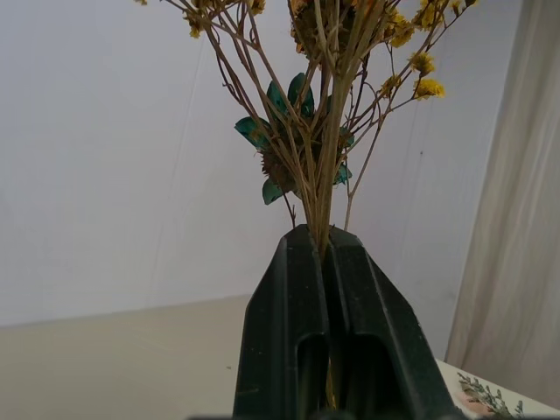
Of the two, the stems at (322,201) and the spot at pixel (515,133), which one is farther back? spot at pixel (515,133)
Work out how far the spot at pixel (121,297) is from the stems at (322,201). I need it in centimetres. 57.0
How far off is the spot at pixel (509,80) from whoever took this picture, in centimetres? 120.8
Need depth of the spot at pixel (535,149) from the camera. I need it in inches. 45.6
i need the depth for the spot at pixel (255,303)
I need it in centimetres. 6.9
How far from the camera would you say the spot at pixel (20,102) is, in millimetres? 417
